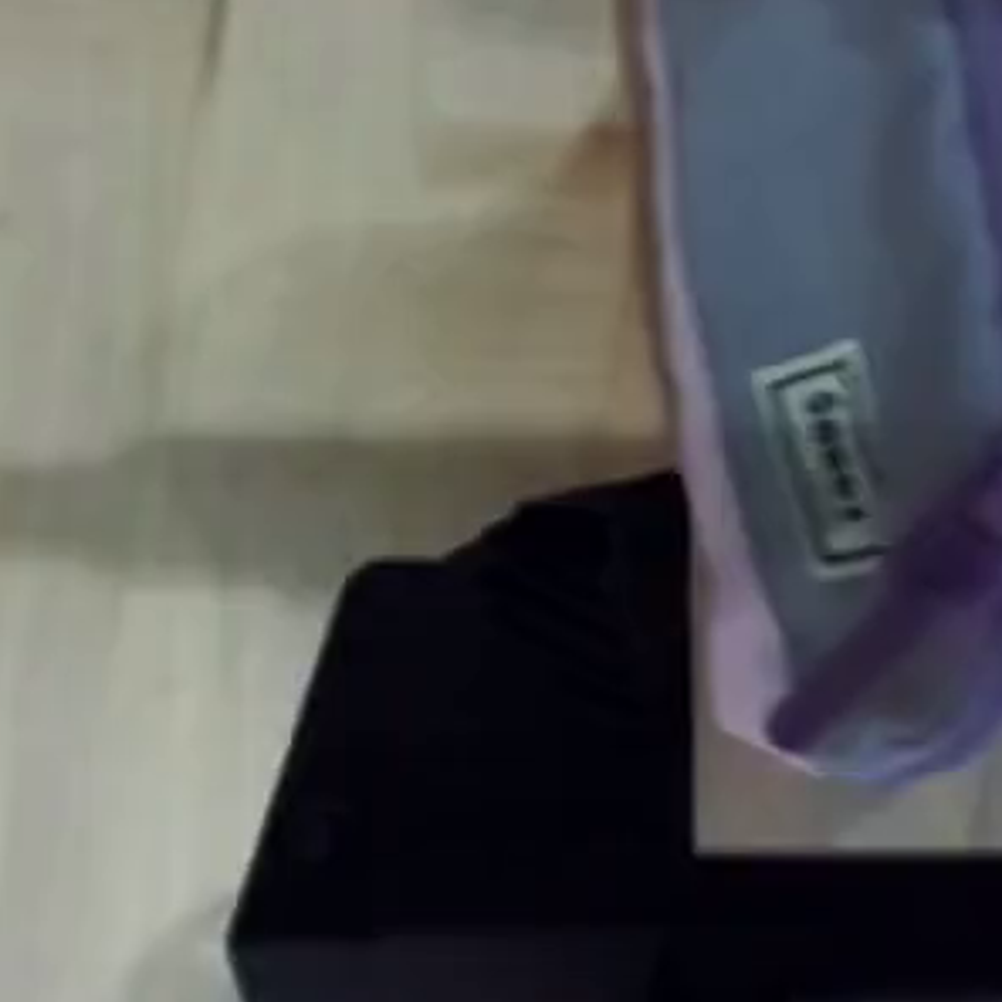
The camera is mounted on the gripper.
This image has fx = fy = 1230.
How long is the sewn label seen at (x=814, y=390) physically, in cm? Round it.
Around 4 cm, longest side.
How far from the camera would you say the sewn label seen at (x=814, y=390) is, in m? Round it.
Looks like 0.21 m.
